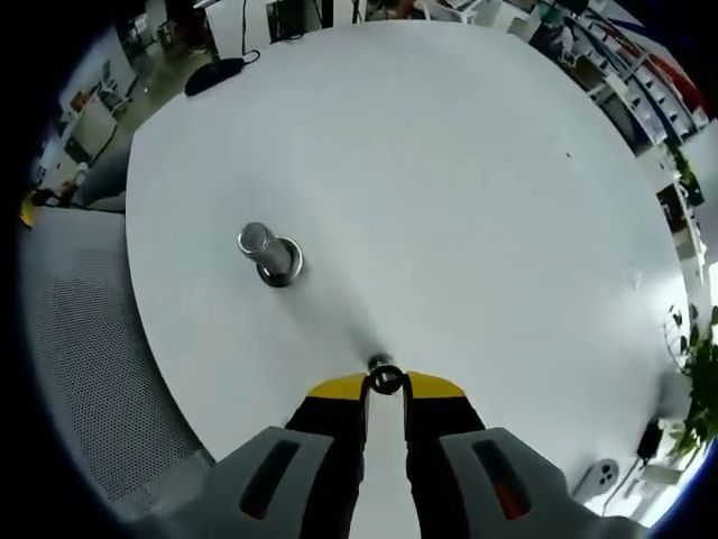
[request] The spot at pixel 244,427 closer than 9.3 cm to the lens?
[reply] nope
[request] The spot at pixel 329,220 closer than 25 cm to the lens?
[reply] yep
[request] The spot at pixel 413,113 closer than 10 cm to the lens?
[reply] nope
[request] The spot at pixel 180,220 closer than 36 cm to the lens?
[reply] yep
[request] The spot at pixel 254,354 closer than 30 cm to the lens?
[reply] yep
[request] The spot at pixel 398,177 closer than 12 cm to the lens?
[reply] nope
